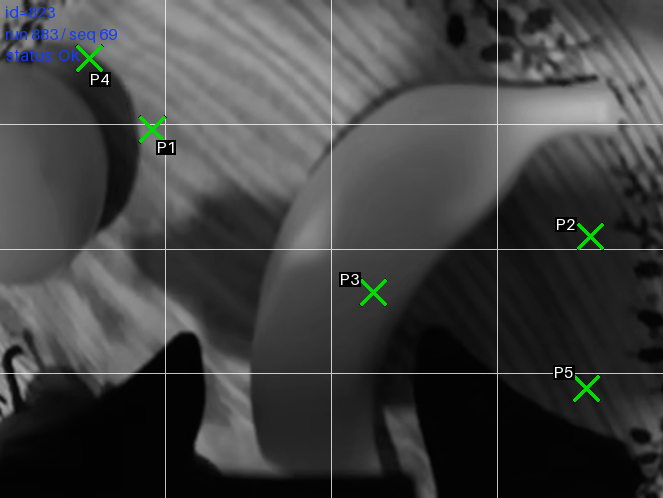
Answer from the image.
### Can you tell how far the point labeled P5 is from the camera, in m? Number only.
0.123

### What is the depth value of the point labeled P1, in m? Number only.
0.144

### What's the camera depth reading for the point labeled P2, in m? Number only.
0.111

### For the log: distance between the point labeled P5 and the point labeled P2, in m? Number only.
0.043

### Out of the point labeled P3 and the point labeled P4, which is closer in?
point labeled P3

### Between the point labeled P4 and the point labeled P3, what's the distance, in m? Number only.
0.112

